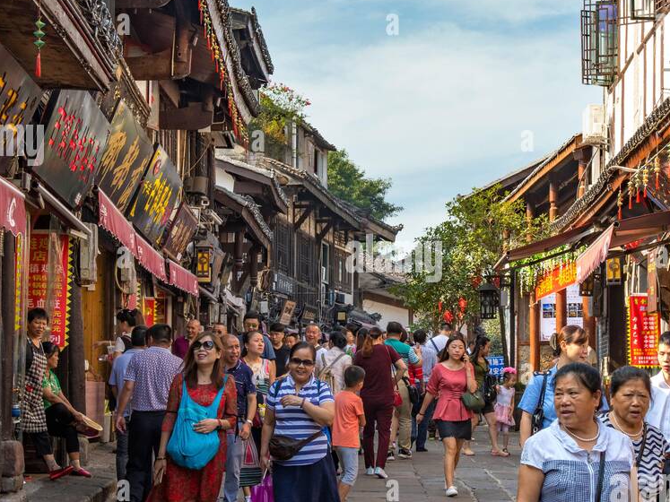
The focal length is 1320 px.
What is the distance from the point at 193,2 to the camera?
18451mm

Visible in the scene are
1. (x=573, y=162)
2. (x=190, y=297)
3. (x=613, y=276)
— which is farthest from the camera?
(x=573, y=162)

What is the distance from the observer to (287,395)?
372 inches

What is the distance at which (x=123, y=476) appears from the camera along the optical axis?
42.2ft

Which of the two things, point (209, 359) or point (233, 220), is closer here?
point (209, 359)

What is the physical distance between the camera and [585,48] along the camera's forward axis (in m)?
28.9

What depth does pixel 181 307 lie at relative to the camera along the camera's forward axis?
2796 centimetres

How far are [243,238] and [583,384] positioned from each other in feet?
97.6

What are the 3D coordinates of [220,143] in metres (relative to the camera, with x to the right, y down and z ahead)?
(-2.59, -2.42, 30.09)

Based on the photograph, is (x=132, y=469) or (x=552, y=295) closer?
(x=132, y=469)

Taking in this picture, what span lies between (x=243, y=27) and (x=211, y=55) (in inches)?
377

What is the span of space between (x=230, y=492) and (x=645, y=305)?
10657 mm

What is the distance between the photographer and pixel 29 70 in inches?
485

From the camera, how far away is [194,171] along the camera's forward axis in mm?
28560

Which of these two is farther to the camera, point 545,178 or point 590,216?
point 545,178

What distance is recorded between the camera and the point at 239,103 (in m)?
23.0

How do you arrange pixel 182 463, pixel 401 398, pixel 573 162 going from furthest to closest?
pixel 573 162
pixel 401 398
pixel 182 463

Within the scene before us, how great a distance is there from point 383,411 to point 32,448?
4307 mm

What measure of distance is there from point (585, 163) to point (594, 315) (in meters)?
6.02

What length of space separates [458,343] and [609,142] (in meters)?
15.0

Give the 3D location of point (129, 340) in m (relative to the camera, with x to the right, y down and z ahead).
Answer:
(-2.31, 1.01, 14.88)

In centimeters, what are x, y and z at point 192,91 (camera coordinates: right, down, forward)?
(-259, -290, 2425)

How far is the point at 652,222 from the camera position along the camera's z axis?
17.9 meters
